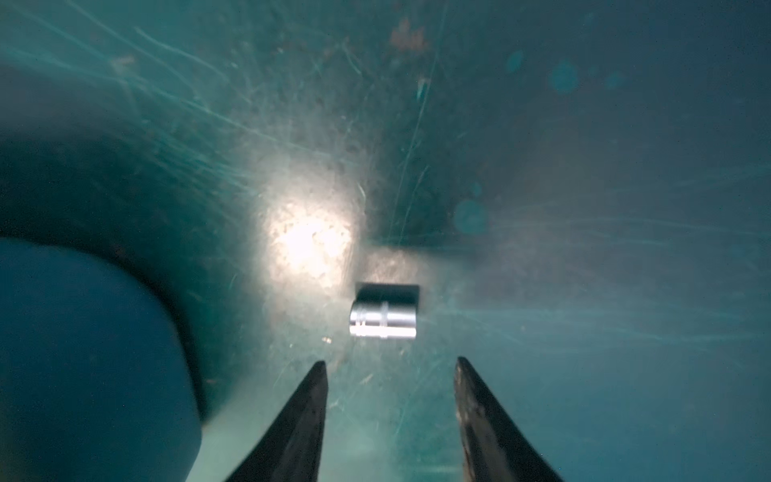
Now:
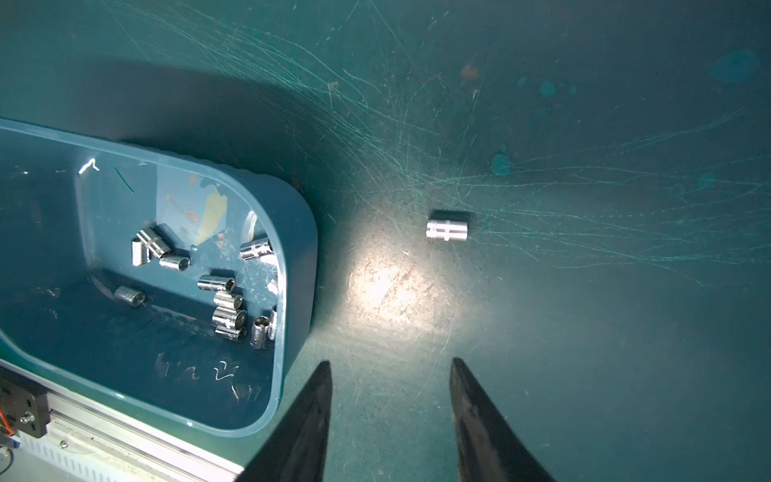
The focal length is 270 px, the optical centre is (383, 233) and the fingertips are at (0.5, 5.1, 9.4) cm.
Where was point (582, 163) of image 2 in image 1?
[609, 213]
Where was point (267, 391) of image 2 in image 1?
out of view
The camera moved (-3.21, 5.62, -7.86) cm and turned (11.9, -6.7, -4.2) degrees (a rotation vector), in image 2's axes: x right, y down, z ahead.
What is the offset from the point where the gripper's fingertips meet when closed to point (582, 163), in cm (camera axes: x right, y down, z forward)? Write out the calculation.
Match in image 1: (609, 213)
Lens distortion: small
Corrected for the turn = (609, 213) rotated by (-11.9, 6.7, 4.2) degrees = (671, 290)
Disparity in y = 290 - 163 = 127 px
Pixels from centre = 290 - 233 = 57 px
Depth = (focal length × move down - pixels from centre × move ahead) / disparity = (270 × 5.62 - 57 × (-7.86)) / 127 = (1517.4 - (-448.02)) / 127 = 1965.42 / 127 = 15.5 cm
Right of the camera ≈ 11.4 cm
Down from the camera ≈ -3.8 cm
From the fingertips = (right, down, depth) - fingertips = (11.4, -3.8, 15.5) - (0.5, 5.1, 9.4) = (10.9, -8.9, 6.1) cm
Between the fingers? no
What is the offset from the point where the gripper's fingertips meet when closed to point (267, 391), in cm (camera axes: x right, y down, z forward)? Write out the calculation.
Match in image 1: out of view, so can't triangulate
Depth ≈ 18.5 cm
Right of the camera ≈ -8.0 cm
Down from the camera ≈ 10.1 cm
From the fingertips = (right, down, depth) - fingertips = (-8.0, 10.1, 18.5) - (0.5, 5.1, 9.4) = (-8.5, 5.0, 9.1) cm
Between the fingers? no
